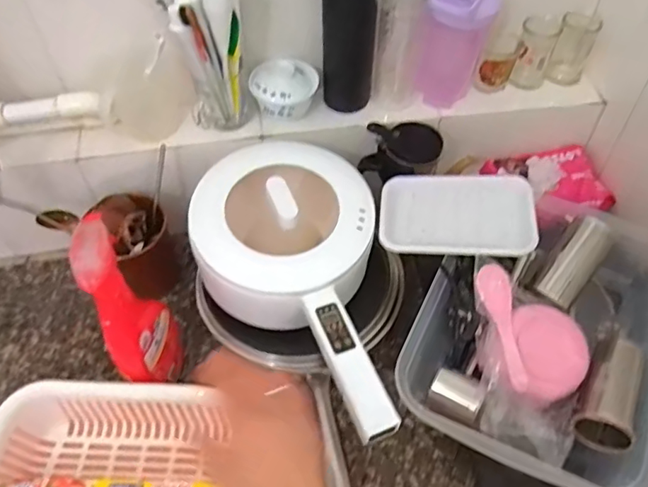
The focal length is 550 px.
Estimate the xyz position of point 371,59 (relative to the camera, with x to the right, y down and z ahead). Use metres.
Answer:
(0.064, -0.251, 0.747)

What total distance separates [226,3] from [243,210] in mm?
252

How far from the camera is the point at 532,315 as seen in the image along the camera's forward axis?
2.031ft

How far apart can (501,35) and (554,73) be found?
0.329ft

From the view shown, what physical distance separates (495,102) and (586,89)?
0.442ft

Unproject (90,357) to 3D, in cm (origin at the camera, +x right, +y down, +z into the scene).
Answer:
(-32.4, 15.8, 76.0)

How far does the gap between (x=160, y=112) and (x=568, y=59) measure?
0.609 meters

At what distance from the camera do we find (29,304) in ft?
2.690

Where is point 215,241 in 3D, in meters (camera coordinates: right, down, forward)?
(-0.126, -0.003, 0.638)

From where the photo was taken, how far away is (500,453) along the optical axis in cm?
58.3

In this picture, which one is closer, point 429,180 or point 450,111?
point 429,180

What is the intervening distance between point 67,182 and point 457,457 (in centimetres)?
61.9

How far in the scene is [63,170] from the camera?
0.742 meters

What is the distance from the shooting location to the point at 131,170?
2.559 feet

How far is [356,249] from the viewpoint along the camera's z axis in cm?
64.5

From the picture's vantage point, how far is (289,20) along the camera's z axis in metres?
0.720

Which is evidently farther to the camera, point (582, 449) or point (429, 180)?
point (429, 180)

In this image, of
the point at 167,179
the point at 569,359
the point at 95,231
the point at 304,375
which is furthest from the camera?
the point at 167,179

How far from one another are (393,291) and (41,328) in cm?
50.6

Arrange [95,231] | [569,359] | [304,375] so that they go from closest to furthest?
[95,231], [569,359], [304,375]

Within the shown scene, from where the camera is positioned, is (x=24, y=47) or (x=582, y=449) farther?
(x=24, y=47)

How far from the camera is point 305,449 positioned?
1.514 feet

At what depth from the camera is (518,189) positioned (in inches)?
26.57
